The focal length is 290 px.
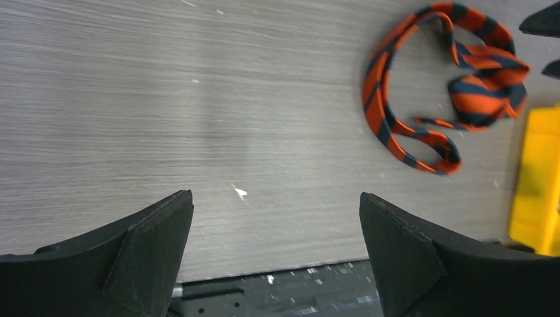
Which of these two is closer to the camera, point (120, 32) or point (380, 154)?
point (120, 32)

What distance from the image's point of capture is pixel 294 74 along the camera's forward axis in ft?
1.041

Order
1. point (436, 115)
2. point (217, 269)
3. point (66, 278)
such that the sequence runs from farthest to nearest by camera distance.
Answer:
point (436, 115) → point (217, 269) → point (66, 278)

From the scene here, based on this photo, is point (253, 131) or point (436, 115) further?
point (436, 115)

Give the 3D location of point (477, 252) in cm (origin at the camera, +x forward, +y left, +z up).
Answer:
(6.4, -4.5, -2.1)

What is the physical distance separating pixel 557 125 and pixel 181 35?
1.751ft

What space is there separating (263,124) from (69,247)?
0.834 ft

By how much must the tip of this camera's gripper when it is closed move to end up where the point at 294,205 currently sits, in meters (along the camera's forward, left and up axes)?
(0.196, -0.021, -0.037)

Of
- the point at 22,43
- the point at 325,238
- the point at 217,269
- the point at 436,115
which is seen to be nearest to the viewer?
the point at 22,43

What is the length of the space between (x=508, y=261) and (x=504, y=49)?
0.459 m

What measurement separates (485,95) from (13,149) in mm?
526

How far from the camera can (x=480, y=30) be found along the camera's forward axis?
0.379 m

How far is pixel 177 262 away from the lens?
126 millimetres

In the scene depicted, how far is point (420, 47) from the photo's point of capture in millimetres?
368

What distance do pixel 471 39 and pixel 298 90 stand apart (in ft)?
0.884

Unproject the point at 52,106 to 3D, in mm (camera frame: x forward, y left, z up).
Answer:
(249, 200, 47)

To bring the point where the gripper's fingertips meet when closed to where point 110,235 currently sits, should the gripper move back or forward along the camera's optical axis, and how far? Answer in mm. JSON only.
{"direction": "back", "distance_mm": 66}

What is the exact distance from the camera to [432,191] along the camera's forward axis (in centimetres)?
41.8

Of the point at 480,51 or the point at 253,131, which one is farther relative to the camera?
the point at 480,51

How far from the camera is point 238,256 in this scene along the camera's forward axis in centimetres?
33.2

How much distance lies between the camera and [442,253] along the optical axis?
7.2 centimetres

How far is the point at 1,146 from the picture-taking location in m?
0.241

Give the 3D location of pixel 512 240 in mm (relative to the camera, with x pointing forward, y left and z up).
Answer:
(501, -414, -142)

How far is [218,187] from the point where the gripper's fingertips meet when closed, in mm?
174

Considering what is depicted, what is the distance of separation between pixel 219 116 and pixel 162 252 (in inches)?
8.14

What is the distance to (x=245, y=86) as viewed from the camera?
0.301 m

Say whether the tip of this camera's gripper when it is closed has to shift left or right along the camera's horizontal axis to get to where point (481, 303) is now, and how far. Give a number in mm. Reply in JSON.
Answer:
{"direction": "right", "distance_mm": 46}
